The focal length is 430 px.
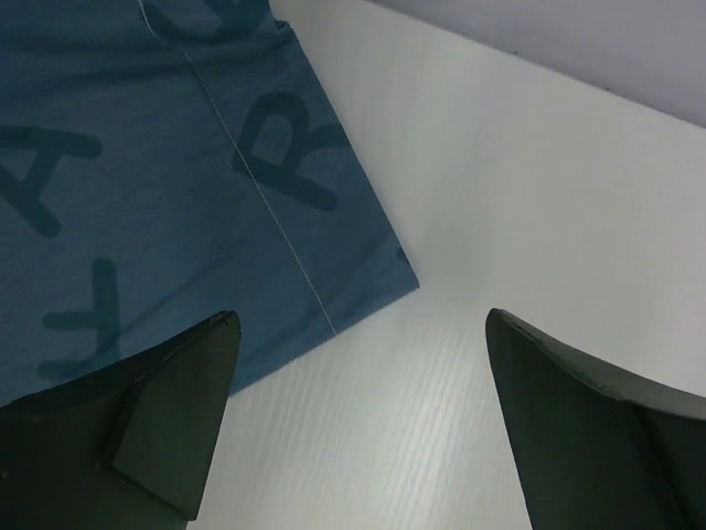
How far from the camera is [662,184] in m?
0.229

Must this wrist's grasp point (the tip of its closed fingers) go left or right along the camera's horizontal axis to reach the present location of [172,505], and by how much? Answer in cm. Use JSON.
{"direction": "left", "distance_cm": 4.4}

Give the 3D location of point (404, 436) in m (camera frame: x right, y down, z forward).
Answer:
(0.023, 0.088, 0.221)

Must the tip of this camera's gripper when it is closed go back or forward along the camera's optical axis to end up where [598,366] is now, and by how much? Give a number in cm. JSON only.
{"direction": "back", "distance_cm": 5.6}

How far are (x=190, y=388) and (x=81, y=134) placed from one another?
146 millimetres

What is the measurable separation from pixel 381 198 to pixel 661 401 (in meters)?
0.156

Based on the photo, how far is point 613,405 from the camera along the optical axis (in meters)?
0.073

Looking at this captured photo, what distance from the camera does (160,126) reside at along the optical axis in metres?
0.194

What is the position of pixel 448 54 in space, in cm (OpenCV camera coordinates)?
(4.4, -10.4, 21.0)

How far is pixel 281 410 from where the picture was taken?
0.695 ft

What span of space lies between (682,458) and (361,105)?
0.611 feet

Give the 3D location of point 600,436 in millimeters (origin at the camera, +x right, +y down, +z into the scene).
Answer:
(44, 31, 78)

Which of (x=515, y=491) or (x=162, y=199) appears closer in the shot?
(x=162, y=199)

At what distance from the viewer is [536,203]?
0.221m

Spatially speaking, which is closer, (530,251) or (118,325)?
(118,325)

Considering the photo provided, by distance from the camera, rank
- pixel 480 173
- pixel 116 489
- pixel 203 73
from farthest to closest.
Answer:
pixel 480 173 > pixel 203 73 > pixel 116 489

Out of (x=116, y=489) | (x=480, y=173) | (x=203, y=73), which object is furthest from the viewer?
(x=480, y=173)

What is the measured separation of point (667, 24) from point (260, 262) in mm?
214

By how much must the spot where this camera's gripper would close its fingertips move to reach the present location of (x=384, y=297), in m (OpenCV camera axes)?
(0.012, -0.003, 0.065)

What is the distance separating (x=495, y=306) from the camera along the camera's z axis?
0.222 m

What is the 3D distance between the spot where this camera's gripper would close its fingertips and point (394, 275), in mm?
69

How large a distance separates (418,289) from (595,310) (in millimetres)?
98

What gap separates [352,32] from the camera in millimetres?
204

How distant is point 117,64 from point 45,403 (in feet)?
0.558

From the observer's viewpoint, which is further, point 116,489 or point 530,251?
point 530,251

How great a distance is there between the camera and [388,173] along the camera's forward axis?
21.1cm

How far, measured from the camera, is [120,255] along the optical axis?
0.648ft
